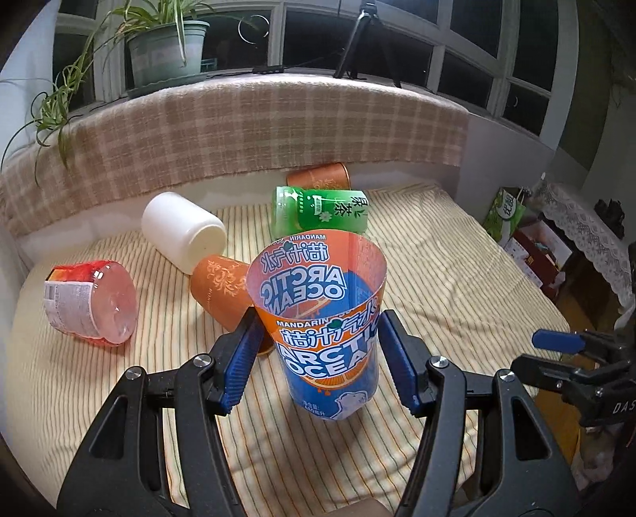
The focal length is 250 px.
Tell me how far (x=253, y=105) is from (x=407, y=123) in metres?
0.252

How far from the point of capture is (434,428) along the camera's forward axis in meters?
0.046

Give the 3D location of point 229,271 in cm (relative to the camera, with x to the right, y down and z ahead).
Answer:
(-7.2, 1.5, 19.1)

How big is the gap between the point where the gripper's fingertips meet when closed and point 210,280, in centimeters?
10.8

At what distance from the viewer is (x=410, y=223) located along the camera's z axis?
1.175 ft

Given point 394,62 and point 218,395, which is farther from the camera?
point 394,62

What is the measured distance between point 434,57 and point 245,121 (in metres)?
1.382

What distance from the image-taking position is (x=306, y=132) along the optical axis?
31.4 cm

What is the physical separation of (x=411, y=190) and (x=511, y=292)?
261 millimetres

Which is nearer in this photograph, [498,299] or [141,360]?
[141,360]

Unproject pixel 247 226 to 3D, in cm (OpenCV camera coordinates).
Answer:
(-9.8, -3.6, 32.8)

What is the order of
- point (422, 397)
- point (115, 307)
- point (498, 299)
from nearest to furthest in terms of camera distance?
1. point (422, 397)
2. point (115, 307)
3. point (498, 299)

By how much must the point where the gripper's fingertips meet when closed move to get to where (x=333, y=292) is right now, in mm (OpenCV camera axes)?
(9, -12, 11)

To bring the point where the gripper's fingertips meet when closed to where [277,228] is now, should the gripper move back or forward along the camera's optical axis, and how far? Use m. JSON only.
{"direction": "forward", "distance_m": 0.150}

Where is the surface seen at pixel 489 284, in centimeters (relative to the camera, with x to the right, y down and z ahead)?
(23.8, 4.4, 27.9)

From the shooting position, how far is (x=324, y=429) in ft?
0.509

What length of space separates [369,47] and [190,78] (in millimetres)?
1023

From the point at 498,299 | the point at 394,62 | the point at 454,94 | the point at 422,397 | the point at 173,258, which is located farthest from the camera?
the point at 454,94

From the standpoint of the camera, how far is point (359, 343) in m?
0.101

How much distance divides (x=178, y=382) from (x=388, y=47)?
50.9 centimetres

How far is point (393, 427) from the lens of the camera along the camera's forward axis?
0.156 metres

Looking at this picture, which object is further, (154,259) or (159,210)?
(154,259)

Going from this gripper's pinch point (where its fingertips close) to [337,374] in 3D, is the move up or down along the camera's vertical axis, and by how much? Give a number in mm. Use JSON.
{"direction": "down", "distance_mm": 25}

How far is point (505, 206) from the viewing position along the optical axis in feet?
1.935

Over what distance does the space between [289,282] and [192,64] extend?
397mm

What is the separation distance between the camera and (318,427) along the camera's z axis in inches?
6.14

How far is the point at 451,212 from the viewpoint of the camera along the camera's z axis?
15.59 inches
